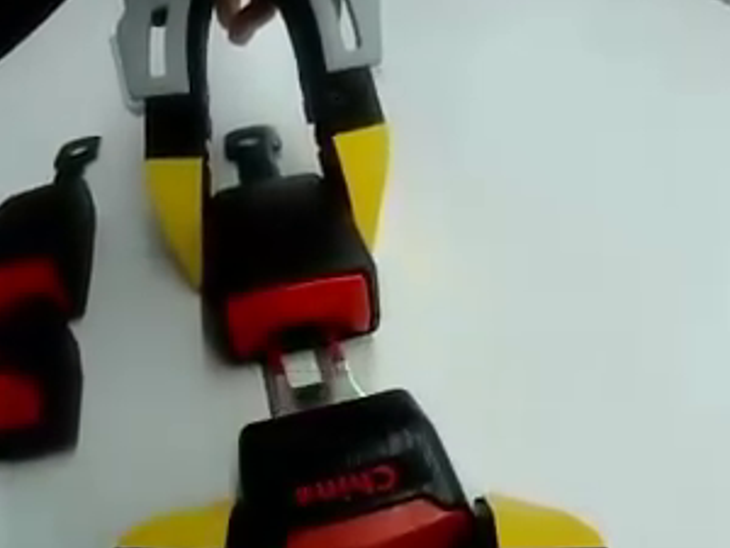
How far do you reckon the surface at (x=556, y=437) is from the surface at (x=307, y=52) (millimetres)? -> Around 152 millimetres.
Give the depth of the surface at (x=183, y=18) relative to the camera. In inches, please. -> I'd estimate 6.0 inches.
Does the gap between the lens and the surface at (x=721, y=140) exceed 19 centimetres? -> Yes.
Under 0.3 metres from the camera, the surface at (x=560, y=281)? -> Yes.
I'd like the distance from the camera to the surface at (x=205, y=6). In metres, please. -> The camera is 0.165 metres from the surface at (x=205, y=6).
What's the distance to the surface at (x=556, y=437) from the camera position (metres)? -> Close to 0.135 metres.
